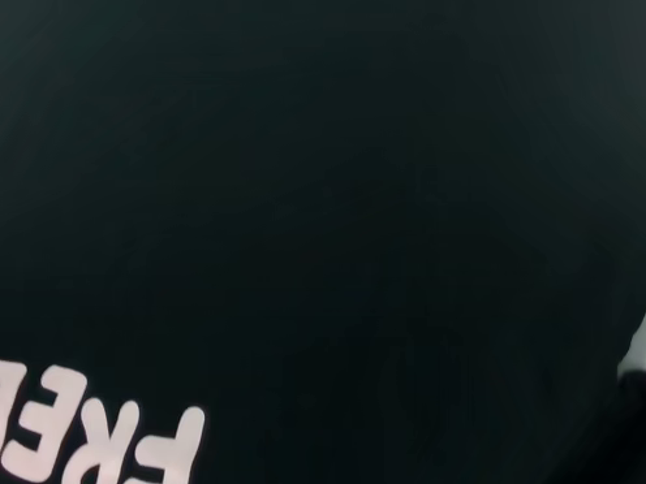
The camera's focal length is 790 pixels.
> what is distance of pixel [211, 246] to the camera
Approx. 39.9 centimeters
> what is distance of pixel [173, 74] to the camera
Approx. 48.3 centimeters
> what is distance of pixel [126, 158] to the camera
Approx. 46.3 centimeters
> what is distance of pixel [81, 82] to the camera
Approx. 52.0 centimeters
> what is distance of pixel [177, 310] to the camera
Approx. 38.7 centimeters
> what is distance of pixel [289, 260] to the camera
Approx. 37.1 centimeters
